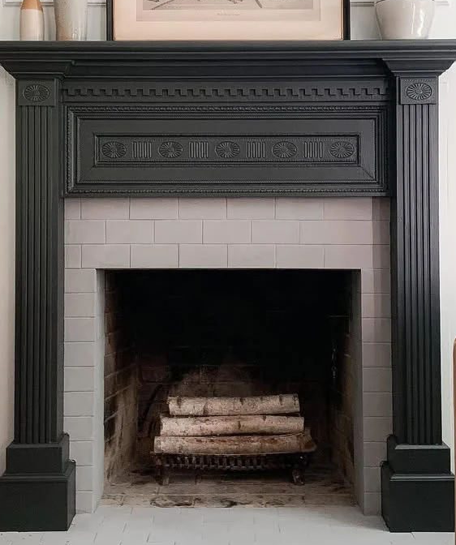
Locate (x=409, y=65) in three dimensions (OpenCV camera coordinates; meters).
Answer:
(0.62, -0.71, 2.75)

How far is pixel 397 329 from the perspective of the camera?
111 inches

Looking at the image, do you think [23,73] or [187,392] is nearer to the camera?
[23,73]

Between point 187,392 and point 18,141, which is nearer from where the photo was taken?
point 18,141

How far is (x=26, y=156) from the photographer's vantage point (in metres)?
2.83

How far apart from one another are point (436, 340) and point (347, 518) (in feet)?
2.29

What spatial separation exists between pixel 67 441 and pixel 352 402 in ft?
3.48

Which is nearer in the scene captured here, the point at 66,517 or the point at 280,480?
the point at 66,517

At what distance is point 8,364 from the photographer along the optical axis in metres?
2.91

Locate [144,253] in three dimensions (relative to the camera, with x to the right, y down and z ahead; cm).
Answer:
(-30, -7, 290)

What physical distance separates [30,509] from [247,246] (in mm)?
1169

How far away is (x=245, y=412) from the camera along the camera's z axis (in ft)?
10.8

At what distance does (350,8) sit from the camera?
9.56 feet

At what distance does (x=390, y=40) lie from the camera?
8.94 feet

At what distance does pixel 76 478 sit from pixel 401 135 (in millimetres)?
1665

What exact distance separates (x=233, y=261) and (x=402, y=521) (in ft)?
3.47

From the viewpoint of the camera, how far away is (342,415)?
330 cm

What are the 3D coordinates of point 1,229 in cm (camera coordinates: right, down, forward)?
(-81, -16, 292)

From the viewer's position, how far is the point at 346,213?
2895mm

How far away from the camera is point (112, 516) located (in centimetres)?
290

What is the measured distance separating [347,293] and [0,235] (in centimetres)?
132
